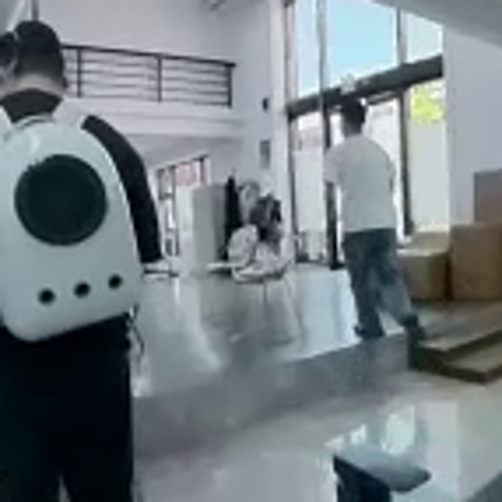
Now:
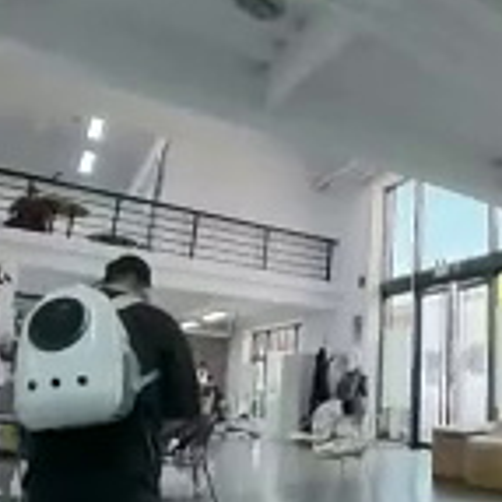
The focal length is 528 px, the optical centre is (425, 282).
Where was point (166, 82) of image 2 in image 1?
out of view
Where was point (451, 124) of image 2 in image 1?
out of view
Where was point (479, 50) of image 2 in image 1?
out of view
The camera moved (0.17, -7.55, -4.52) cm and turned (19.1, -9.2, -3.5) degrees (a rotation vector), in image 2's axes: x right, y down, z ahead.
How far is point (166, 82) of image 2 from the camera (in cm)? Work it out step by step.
Match in image 1: out of view, so can't triangulate
Depth ~ 242.5 cm
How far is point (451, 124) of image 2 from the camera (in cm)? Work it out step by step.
Match in image 1: out of view, so can't triangulate
Depth ~ 338.1 cm
